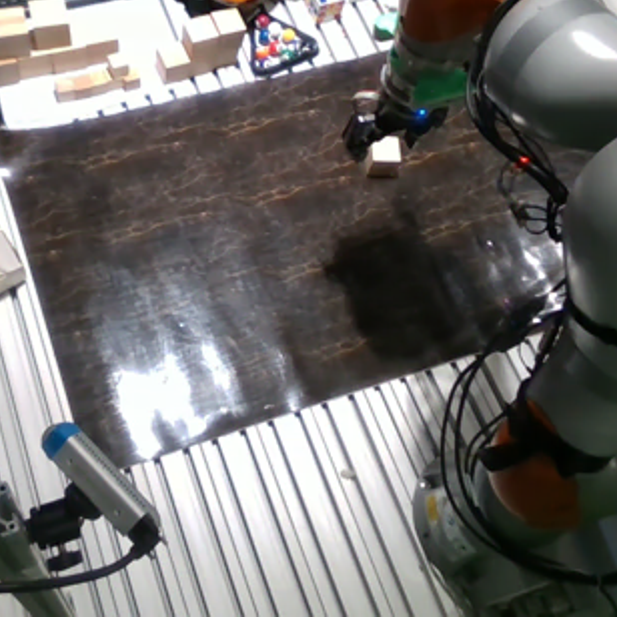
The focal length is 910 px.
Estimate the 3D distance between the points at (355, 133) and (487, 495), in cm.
51.1
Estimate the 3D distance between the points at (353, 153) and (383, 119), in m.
0.086
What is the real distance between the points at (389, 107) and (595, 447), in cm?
51.9
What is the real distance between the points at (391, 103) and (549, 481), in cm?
52.2
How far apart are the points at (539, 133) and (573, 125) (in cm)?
3.7
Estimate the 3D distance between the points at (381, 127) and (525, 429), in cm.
48.5
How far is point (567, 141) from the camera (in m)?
0.861
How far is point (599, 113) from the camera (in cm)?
82.6
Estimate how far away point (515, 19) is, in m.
0.873
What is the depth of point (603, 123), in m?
0.831
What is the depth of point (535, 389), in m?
0.944
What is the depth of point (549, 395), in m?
0.923
